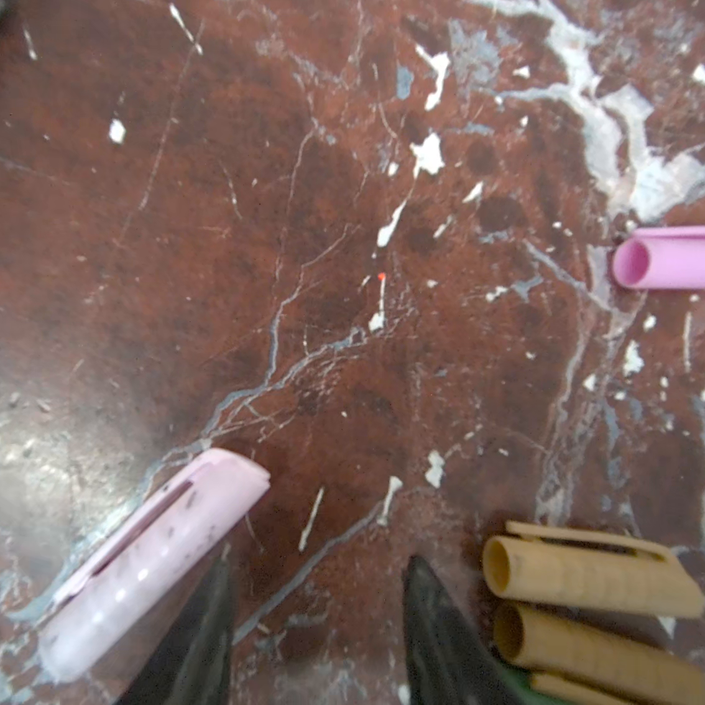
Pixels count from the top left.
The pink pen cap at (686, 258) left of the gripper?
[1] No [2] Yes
1
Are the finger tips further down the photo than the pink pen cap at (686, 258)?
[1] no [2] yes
2
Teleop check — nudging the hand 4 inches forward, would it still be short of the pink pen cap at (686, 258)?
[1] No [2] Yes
1
